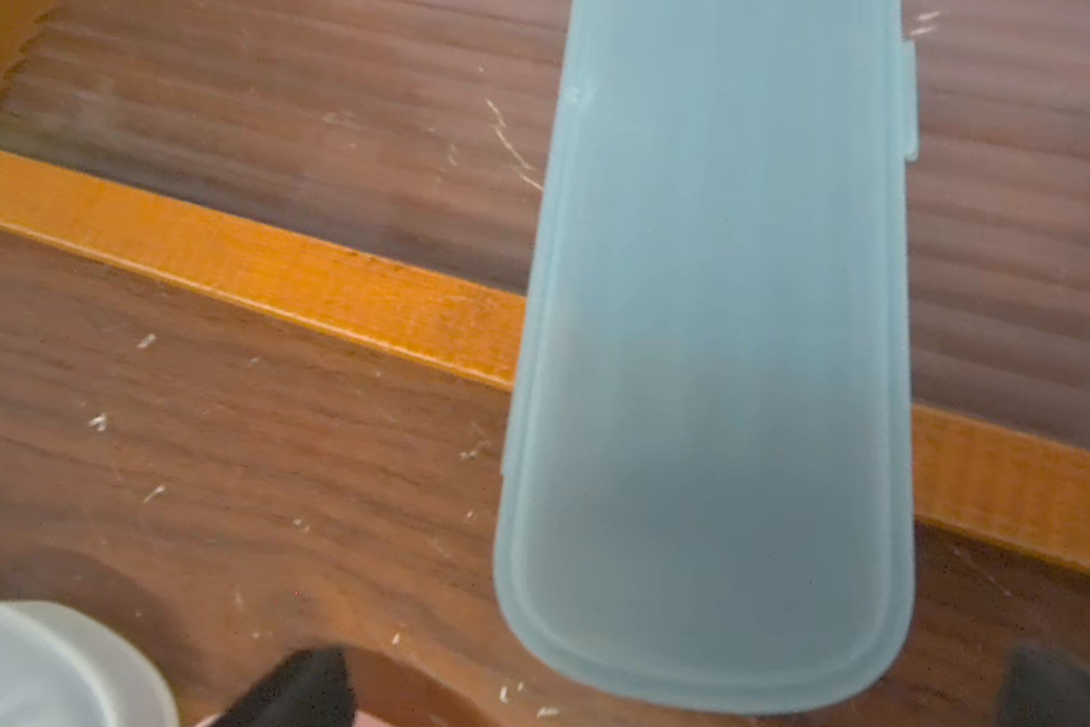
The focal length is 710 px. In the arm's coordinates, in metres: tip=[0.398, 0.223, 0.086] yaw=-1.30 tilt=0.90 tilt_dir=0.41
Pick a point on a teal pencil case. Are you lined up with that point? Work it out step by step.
Teal pencil case: pixel (709, 542)
Going straight down, the gripper lands at: (670, 679)
Error right in the image ~ 0.008 m
Error up in the image ~ 0.020 m
Image right, in the arm's axes = (cos(yaw), sin(yaw)) = (cos(-1.30), sin(-1.30)) = (0.267, -0.964)
Image up, in the arm's axes = (-sin(yaw), cos(yaw)) = (0.964, 0.267)
Move = error right * image right + error up * image up = 0.008 * (0.267, -0.964) + 0.020 * (0.964, 0.267) = (0.021, -0.002) m
Goal = tip + move = (0.398, 0.223) + (0.021, -0.002) = (0.419, 0.221) m
Distance to move = sqrt(0.021**2 + (-0.002)**2) = 0.021 m
Lined up (within 0.02 m)? 0.021 >= 0.02, so no
